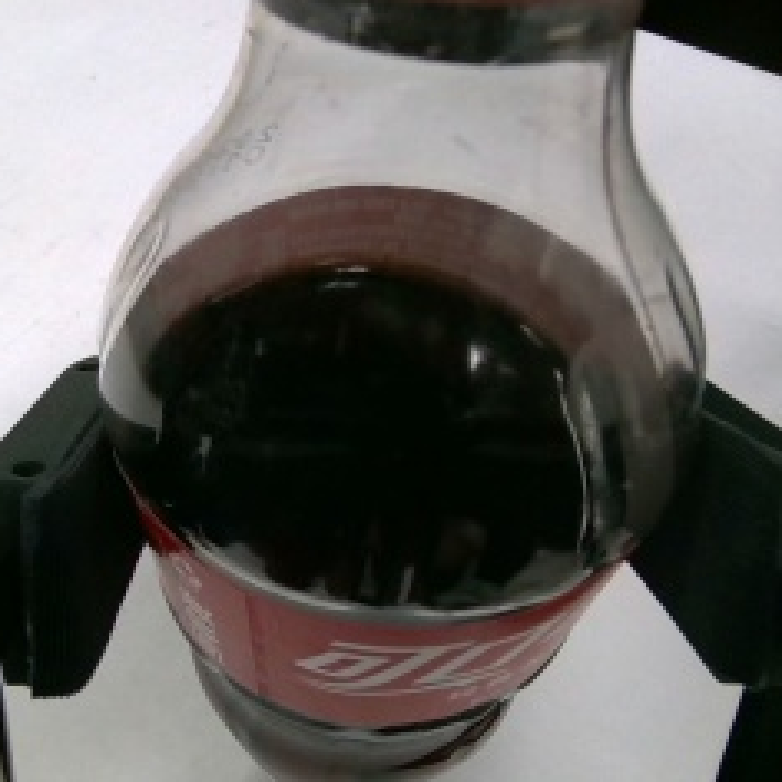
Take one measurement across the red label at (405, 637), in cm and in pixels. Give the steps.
Physical size ≈ 4.7 cm
Edge pixels: (170, 604), (547, 658)
Apparent size = √((547 - 170)² + (658 - 604)²) = 381 px
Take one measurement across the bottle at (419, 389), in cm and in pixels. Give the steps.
Physical size ≈ 6.6 cm
Edge pixels: (104, 389), (697, 389)
Apparent size = 697 - 104 = 593 px
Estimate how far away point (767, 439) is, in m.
0.080
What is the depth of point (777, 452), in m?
0.077
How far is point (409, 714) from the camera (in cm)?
8.8
